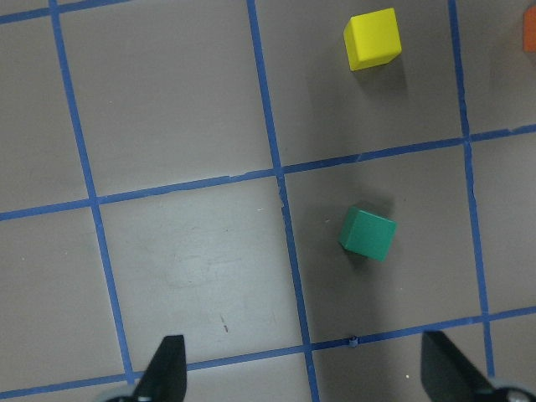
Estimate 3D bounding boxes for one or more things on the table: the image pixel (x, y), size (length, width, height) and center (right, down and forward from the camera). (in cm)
yellow cube: [372, 39], [5.5, 5.5, 4.9], [11.8, -18.3, 45.4] cm

